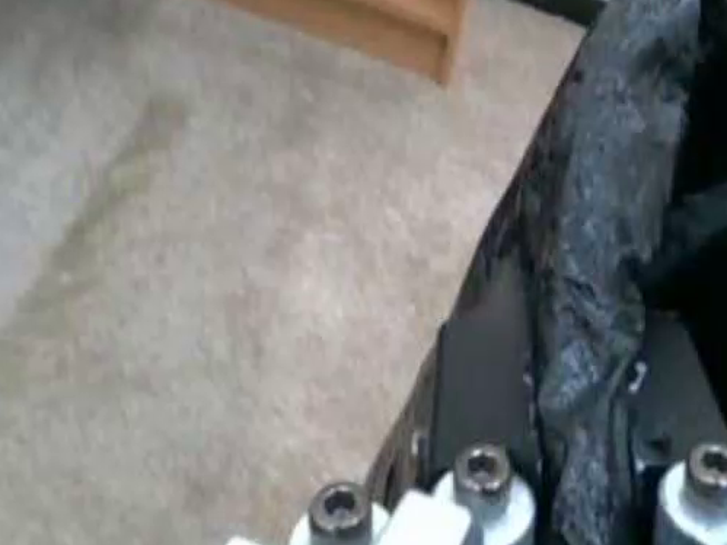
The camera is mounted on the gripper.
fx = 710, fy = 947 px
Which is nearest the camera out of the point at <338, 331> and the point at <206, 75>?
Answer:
The point at <338, 331>
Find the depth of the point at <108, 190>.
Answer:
70.1 centimeters
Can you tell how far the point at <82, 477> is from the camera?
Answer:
51.0 centimeters
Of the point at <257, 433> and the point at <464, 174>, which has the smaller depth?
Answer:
The point at <257, 433>
